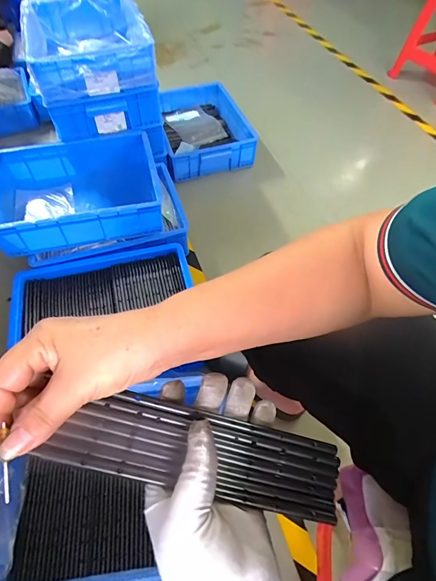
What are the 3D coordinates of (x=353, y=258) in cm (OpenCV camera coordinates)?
(11.3, -2.7, 29.6)

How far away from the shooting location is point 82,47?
1.102m

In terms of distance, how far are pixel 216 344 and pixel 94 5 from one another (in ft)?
4.536

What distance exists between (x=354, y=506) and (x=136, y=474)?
381 millimetres

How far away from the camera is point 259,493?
253 mm

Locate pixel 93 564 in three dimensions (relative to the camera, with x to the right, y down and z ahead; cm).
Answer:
(-21.7, 47.5, 61.0)

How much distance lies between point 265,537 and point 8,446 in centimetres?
17.2

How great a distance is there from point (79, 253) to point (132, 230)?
14.7cm

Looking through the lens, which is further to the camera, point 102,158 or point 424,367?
point 102,158

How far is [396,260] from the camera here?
0.269m

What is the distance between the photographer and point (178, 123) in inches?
54.93

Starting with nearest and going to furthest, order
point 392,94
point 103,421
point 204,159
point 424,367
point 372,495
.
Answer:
point 103,421 < point 424,367 < point 372,495 < point 204,159 < point 392,94

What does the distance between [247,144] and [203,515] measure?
117.7cm

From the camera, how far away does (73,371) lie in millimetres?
214

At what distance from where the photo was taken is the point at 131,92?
0.958m

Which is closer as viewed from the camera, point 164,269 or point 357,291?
point 357,291

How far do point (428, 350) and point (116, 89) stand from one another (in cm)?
97.1

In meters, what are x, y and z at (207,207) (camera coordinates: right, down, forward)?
(-0.040, -0.307, 1.285)

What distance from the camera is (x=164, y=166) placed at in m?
1.092

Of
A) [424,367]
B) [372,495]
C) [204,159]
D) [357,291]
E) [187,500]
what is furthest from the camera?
[204,159]

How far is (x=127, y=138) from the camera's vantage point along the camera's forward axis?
3.283ft

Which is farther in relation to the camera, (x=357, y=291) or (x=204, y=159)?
(x=204, y=159)

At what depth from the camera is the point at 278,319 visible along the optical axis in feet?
0.919
